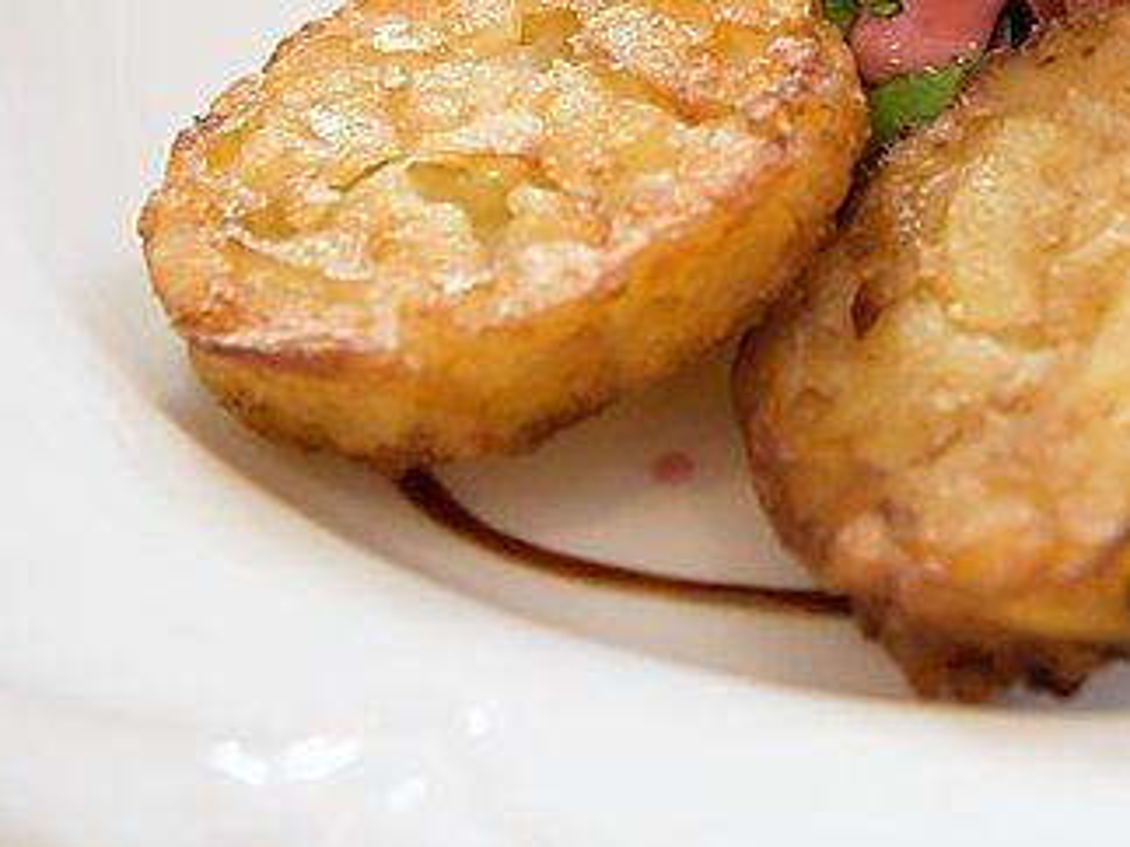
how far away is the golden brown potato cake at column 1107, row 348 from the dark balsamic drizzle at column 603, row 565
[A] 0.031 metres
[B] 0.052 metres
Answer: [B]
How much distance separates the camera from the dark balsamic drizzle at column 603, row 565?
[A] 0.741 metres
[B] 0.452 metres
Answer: [B]
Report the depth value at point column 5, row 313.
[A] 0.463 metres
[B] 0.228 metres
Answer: [A]
